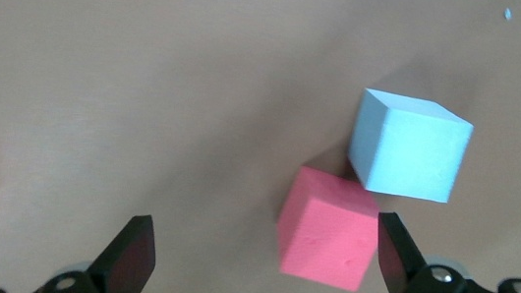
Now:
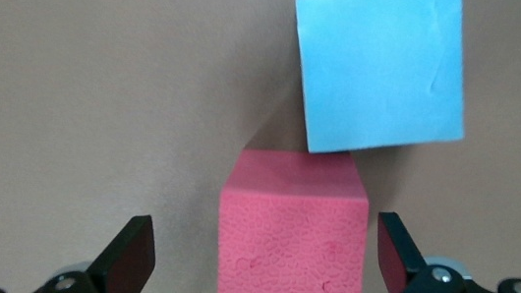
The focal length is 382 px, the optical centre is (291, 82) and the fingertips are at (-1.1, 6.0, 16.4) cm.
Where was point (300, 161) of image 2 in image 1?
[341, 184]
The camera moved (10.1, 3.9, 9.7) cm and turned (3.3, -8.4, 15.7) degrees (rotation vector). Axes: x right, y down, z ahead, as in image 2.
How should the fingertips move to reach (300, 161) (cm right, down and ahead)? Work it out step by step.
In image 1: (341, 184)
Lens distortion: small
With the camera's turn undone = (341, 184) rotated by (-3.3, 8.4, -15.7) degrees = (431, 186)
Parallax in x = 431 - 300 = 131 px
Pixels from centre = 431 - 291 = 140 px
Depth = (focal length * move right - pixels from centre * move ahead) / parallax = (382 * 10.1 - 140 * 9.7) / 131 = (3858.2 - 1358) / 131 = 2500.2 / 131 = 19.1 cm
Right of the camera = (x - centre x) * depth / focal length = (300 - 291) * 19.1 / 382 = 0.5 cm
Down from the camera = (y - centre y) * depth / focal length = (161 - 82) * 19.1 / 382 = 4.0 cm
Offset = (right, down, depth) - fingertips = (0.5, 4.0, 19.1) - (-1.1, 6.0, 16.4) = (1.6, -2.0, 2.7) cm
Between the fingers? no
